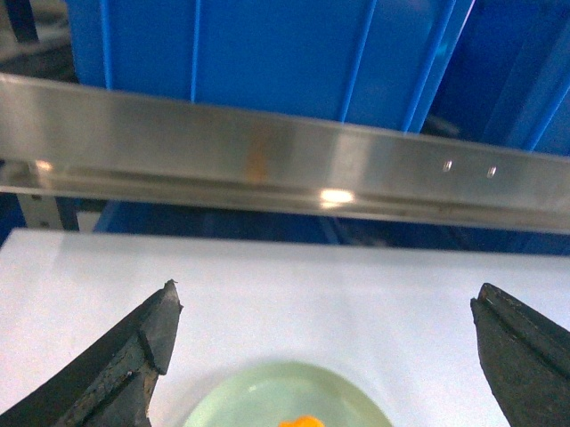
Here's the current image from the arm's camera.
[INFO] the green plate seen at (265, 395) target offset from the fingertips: Left 0.03 metres, down 0.21 metres, forward 0.11 metres
